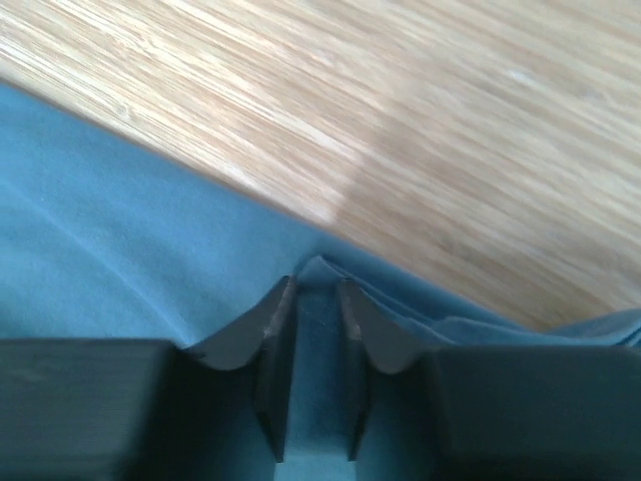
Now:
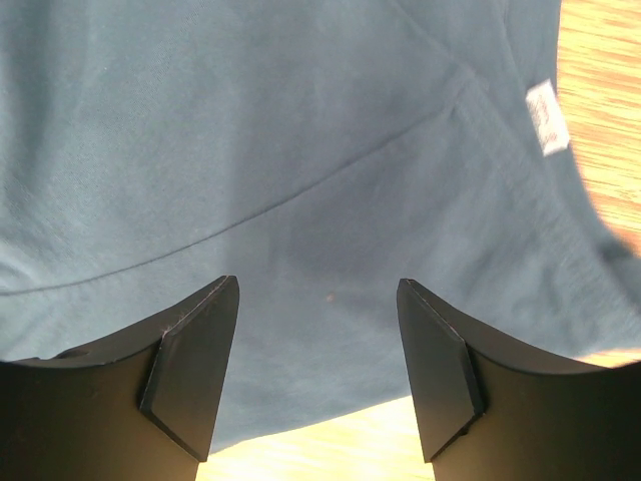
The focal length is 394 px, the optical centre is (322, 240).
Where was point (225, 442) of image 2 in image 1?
out of view
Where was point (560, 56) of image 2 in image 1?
out of view
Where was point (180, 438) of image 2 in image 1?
on the gripper
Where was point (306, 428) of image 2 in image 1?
out of view
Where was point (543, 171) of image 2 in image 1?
out of view
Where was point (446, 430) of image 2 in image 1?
on the gripper
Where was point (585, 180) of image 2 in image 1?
out of view
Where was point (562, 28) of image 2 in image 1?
out of view
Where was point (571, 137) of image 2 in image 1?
out of view
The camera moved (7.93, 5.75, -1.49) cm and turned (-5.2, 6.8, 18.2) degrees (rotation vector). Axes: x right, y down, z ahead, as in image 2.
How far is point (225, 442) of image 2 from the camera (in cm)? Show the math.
Same point in image 1: out of view, so can't triangulate
Depth by eye: about 20.1 cm
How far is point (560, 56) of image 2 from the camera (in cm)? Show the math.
Same point in image 1: out of view, so can't triangulate
Depth by eye: about 16.0 cm
